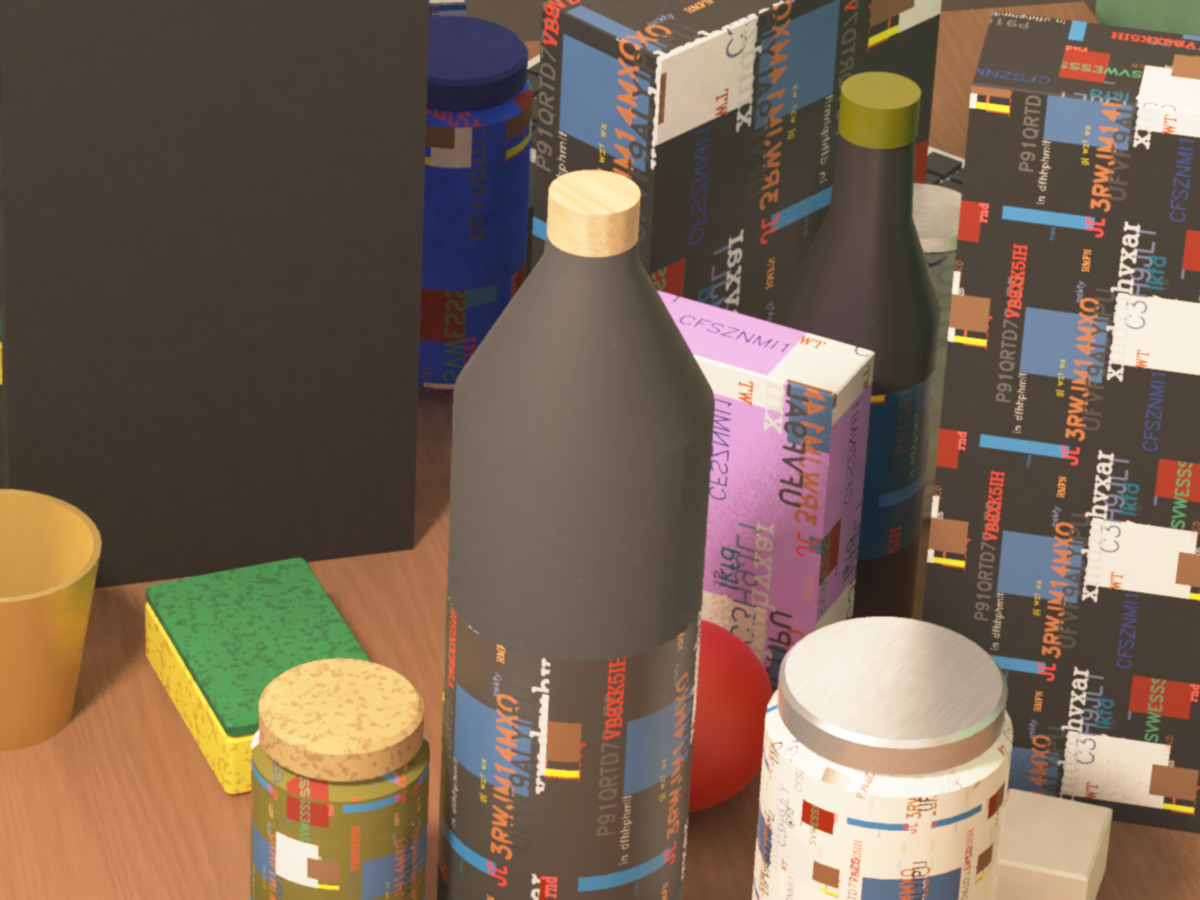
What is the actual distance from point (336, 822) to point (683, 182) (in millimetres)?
350

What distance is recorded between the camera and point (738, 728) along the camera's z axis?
1.860 m

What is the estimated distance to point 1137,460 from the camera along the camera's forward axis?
181.9 centimetres

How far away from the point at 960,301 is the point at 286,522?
1.126 feet

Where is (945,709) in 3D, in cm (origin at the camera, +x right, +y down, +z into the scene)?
(11.9, 8.9, 173.5)

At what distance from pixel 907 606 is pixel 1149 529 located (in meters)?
0.191

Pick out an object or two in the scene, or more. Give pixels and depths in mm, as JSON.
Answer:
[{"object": "jar", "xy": [339, 785], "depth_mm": 1725}]

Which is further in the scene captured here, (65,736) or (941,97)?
(941,97)

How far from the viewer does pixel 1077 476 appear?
5.995 ft

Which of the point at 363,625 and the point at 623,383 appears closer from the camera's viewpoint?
the point at 623,383

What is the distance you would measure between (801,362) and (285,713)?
258 mm

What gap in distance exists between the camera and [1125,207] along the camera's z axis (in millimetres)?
1767

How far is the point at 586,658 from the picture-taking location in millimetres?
1702

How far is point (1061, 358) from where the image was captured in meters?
1.803

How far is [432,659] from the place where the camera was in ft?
6.478

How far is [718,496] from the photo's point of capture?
1894 mm

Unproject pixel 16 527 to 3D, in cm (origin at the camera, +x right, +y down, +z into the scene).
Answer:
(-22.3, 3.0, 192.9)

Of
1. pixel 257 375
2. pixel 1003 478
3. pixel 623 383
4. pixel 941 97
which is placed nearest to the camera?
pixel 623 383
